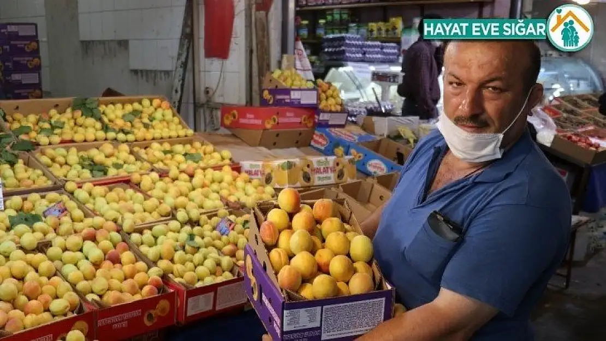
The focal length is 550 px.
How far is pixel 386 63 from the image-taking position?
7562 millimetres

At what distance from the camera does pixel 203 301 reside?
7.88ft

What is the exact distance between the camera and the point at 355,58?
7.41 metres

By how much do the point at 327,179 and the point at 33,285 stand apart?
226 centimetres

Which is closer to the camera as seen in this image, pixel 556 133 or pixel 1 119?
pixel 1 119

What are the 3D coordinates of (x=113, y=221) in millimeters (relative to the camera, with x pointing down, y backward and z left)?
(274, -2941, 1011)

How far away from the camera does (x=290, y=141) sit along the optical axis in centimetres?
477

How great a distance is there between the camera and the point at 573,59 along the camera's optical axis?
8.59 metres

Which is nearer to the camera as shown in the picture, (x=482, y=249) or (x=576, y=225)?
(x=482, y=249)

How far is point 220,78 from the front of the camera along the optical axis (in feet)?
19.7

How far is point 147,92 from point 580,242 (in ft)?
17.4

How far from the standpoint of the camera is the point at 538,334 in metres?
4.30

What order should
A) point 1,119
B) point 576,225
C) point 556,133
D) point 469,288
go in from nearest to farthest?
point 469,288
point 1,119
point 576,225
point 556,133

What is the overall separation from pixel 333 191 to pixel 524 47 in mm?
2101

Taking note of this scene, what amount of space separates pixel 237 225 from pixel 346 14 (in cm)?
561

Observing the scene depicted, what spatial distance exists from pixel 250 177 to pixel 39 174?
136 centimetres

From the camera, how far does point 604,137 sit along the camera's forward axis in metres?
6.57

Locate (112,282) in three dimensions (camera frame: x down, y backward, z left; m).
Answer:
(0.47, -2.33, 0.80)

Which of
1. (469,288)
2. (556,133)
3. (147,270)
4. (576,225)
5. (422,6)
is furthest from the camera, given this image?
(422,6)

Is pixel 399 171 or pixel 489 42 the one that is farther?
pixel 399 171

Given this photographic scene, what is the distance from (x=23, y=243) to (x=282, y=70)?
339 centimetres

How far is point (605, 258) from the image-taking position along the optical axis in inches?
239

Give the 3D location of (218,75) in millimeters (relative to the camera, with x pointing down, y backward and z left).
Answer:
(-1038, -6016, 928)
